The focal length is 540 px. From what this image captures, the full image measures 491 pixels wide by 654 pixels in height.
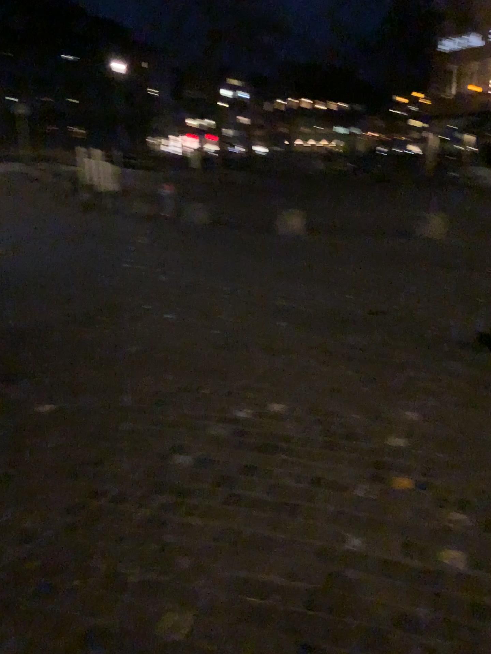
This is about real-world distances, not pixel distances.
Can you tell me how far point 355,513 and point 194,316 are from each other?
271cm

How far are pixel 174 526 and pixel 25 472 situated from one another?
2.63 ft

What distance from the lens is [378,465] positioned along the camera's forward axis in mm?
2289

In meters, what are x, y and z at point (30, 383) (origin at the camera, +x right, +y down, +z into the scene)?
(-1.29, 0.38, 3.28)

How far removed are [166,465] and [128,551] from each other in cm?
55

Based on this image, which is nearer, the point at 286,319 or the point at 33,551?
the point at 33,551

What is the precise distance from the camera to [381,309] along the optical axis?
4.50m

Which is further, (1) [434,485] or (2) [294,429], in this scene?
(2) [294,429]

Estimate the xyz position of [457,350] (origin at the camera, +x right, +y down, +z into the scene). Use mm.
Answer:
(1384, 196, 3520)

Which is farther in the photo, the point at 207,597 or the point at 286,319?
the point at 286,319

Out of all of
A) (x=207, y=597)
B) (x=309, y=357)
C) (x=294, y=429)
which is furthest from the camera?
(x=309, y=357)

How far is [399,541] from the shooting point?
184cm

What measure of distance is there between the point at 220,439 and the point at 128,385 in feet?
2.85

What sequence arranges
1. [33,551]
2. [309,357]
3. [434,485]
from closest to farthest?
[33,551]
[434,485]
[309,357]

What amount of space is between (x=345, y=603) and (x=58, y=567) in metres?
0.92

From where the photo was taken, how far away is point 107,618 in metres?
1.56

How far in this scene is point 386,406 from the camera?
2799mm

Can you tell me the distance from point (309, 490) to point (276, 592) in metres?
0.54

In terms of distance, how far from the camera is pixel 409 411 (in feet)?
8.97

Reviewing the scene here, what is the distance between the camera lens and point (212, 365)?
3.44 metres

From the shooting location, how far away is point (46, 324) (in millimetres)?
4359

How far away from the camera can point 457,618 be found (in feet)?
5.04

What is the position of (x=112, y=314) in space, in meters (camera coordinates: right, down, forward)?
(-1.11, -0.05, 4.58)
